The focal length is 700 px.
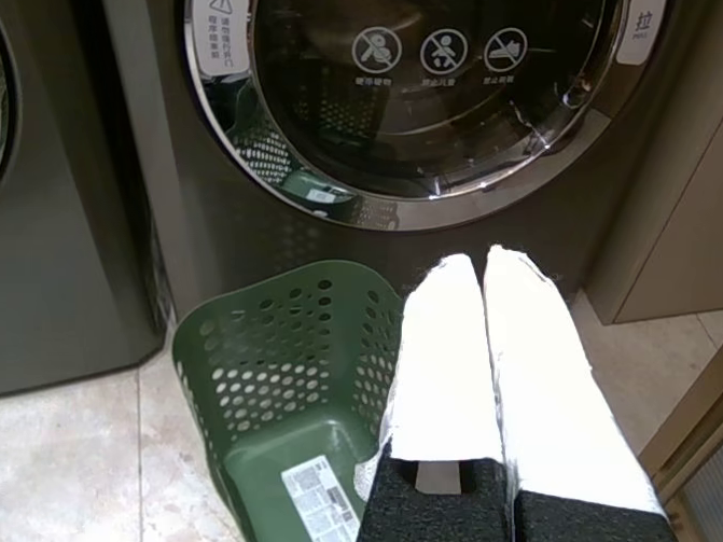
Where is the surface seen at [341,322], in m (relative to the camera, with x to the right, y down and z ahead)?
(-0.029, 0.069, 0.937)

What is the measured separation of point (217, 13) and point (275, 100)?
0.111 metres

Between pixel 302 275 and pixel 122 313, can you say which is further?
pixel 122 313

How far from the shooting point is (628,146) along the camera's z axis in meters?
0.911

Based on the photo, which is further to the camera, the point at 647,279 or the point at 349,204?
the point at 647,279

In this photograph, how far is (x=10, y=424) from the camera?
3.418ft

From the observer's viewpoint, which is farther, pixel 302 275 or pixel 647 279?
pixel 647 279

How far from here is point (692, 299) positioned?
114.6 centimetres

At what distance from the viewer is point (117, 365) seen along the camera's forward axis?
1082 millimetres

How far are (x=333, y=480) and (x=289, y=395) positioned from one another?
0.451ft

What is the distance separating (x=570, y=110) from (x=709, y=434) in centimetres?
41.1

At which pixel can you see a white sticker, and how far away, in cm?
[325,517], 96.0 cm

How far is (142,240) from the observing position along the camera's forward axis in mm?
966

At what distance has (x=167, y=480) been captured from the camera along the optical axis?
0.997 metres

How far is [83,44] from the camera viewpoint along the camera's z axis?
0.741 m

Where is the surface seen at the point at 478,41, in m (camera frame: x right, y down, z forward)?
(0.126, -0.249, 0.755)

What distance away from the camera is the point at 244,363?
91.5 centimetres

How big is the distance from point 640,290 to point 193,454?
29.49 inches
